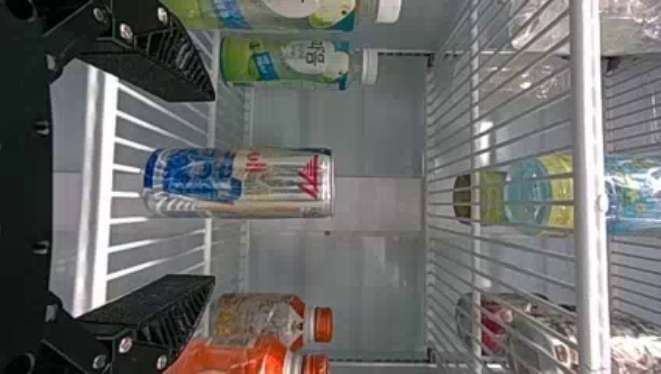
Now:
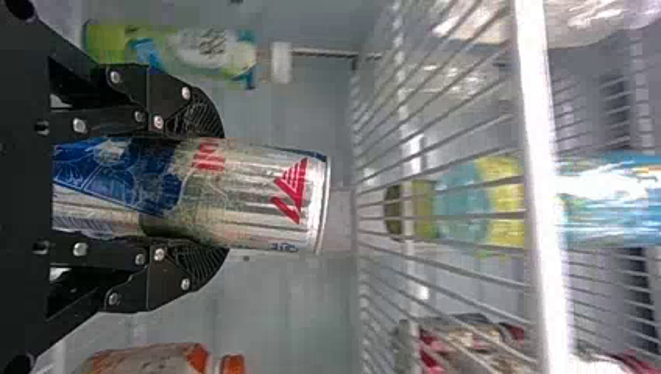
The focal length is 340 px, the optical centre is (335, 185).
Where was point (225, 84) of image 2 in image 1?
[322, 87]
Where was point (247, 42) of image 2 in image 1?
[342, 52]
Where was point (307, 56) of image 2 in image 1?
[388, 56]
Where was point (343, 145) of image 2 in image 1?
[419, 137]
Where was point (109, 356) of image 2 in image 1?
[234, 296]
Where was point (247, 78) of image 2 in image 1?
[341, 81]
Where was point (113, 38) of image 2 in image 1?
[240, 53]
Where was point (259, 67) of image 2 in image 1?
[351, 72]
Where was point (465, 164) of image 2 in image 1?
[532, 159]
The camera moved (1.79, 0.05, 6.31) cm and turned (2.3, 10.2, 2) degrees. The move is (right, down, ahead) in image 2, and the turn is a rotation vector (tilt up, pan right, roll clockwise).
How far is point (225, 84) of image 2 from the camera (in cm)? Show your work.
Match in image 1: (322, 87)
Lens distortion: small
With the camera's turn undone = (322, 87) rotated by (-2.3, -10.2, -2) degrees = (258, 101)
Parallax in x = 258 - 225 = 33 px
Pixels from centre = 258 - 335 = -77 px
Depth = (focal length · move right - pixels from centre · move ahead) / parallax = (340 · 1.79 - (-77) · 6.31) / 33 = (608.6 - (-485.87)) / 33 = 1094.47 / 33 = 33.2 cm
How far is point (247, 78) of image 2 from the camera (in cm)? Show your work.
Match in image 1: (341, 81)
Lens distortion: small
With the camera's turn undone = (341, 81) rotated by (-2.3, -10.2, -2) degrees = (277, 95)
Parallax in x = 277 - 247 = 30 px
Pixels from centre = 277 - 335 = -58 px
Depth = (focal length · move right - pixels from centre · move ahead) / parallax = (340 · 1.79 - (-58) · 6.31) / 30 = (608.6 - (-365.98)) / 30 = 974.58 / 30 = 32.5 cm
